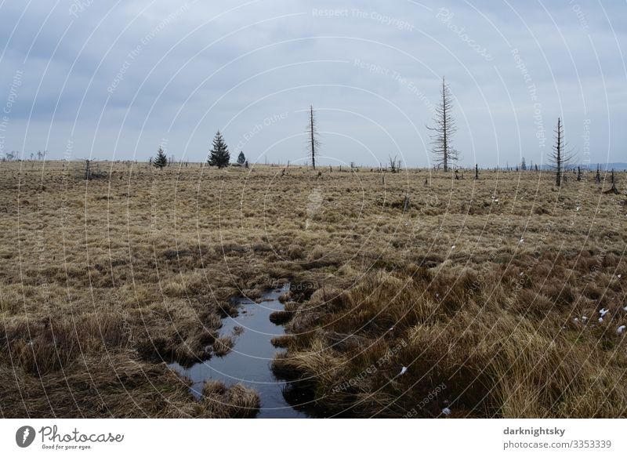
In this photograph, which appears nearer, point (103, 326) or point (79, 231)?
point (103, 326)

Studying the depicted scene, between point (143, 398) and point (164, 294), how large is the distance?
452 centimetres

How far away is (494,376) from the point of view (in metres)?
5.09

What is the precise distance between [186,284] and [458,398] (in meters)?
7.73

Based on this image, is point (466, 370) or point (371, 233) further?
point (371, 233)

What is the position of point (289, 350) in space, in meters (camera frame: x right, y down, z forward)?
(-0.46, 2.34, 7.01)

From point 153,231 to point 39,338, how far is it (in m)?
11.5

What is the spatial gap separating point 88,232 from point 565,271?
739 inches

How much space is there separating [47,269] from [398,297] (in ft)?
34.6

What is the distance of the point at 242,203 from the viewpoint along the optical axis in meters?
27.3

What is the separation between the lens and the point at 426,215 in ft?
75.4

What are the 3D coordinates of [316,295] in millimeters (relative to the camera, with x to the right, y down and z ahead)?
(72, 1771, 9617)

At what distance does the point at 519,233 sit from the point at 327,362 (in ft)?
48.4

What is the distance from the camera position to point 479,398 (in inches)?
190

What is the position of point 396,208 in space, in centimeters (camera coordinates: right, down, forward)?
(571, -141, 2527)

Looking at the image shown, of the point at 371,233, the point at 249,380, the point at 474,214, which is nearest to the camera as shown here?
the point at 249,380

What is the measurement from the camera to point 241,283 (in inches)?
440

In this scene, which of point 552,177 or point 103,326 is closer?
point 103,326

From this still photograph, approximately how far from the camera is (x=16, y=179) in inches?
1457

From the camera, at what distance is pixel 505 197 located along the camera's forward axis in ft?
98.0

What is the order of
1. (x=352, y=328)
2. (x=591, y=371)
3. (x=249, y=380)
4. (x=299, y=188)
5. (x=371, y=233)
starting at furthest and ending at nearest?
(x=299, y=188)
(x=371, y=233)
(x=352, y=328)
(x=249, y=380)
(x=591, y=371)

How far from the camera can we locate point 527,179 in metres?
46.5

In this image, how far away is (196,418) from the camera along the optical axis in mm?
4559
